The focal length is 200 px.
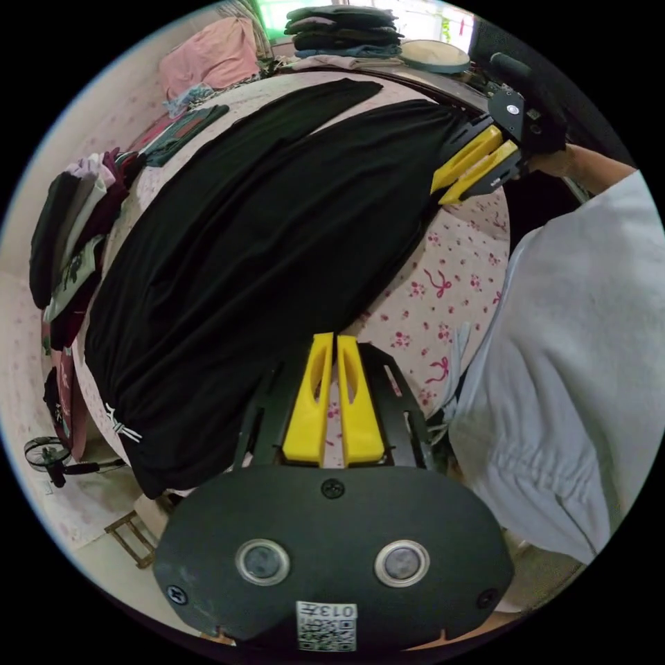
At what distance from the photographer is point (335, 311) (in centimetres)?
20.6

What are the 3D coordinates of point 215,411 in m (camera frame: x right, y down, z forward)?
(-0.146, 0.089, 0.199)

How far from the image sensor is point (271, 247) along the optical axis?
0.217 meters

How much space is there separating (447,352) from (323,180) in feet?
0.908

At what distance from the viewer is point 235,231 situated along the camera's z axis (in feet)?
0.723

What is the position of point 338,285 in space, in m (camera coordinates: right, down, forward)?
(0.002, -0.057, 0.208)

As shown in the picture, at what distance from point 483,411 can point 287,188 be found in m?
0.382

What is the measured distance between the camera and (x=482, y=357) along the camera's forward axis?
0.197m

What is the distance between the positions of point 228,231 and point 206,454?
0.999 feet

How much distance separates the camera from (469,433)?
0.617 ft

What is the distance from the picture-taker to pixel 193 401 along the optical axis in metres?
0.203

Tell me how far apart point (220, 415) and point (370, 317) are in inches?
8.30

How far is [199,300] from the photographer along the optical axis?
0.693 ft

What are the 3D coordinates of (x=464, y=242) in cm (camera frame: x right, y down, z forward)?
(16.9, -12.5, 20.8)

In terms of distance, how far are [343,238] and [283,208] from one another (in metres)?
0.096

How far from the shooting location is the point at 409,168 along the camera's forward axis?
8.49 inches

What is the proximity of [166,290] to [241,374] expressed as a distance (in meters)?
0.169

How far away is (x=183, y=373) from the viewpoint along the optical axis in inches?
8.17
